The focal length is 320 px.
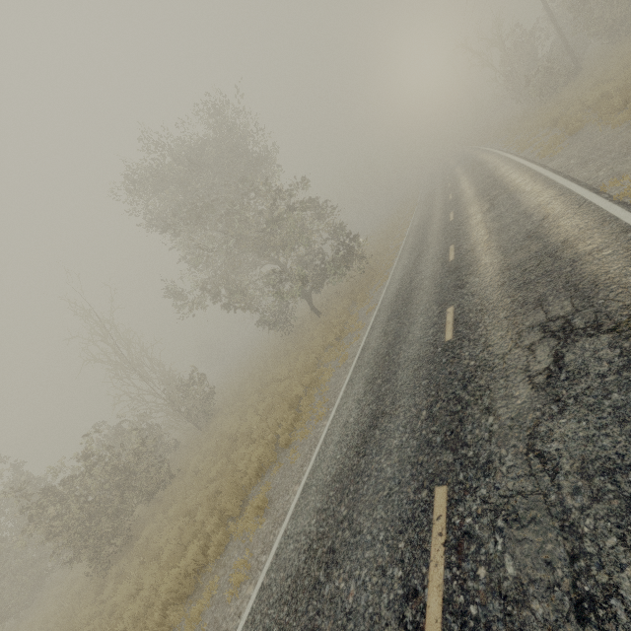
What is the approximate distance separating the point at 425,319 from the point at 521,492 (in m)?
5.58

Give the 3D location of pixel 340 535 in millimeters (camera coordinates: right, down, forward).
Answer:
(384, 3369, 4824)

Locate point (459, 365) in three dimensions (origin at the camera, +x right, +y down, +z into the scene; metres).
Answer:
(2.71, 0.93, 5.92)

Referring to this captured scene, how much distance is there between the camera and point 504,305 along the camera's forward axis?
21.1 feet

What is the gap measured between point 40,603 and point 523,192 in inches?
1116

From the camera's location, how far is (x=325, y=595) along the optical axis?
13.7 feet

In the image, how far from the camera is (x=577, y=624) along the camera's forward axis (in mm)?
2385

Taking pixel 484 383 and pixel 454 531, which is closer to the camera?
pixel 454 531

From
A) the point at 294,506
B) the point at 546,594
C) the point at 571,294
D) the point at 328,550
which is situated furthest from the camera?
the point at 294,506

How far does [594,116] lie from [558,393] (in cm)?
1502

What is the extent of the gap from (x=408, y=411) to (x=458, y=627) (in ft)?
10.8

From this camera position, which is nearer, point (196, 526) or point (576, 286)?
point (576, 286)

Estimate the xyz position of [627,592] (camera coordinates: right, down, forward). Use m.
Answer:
(2.31, 2.05, 2.34)

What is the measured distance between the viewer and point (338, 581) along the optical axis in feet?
13.8

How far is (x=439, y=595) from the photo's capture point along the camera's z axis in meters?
3.19

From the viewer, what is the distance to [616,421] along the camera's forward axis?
329cm

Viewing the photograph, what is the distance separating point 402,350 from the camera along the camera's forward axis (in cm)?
821

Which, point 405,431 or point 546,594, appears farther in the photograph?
point 405,431

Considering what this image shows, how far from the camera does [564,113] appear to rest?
53.0 feet

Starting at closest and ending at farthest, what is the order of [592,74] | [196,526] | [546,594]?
[546,594] < [196,526] < [592,74]

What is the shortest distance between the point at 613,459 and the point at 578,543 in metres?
0.89

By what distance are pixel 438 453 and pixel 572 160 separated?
38.4 ft
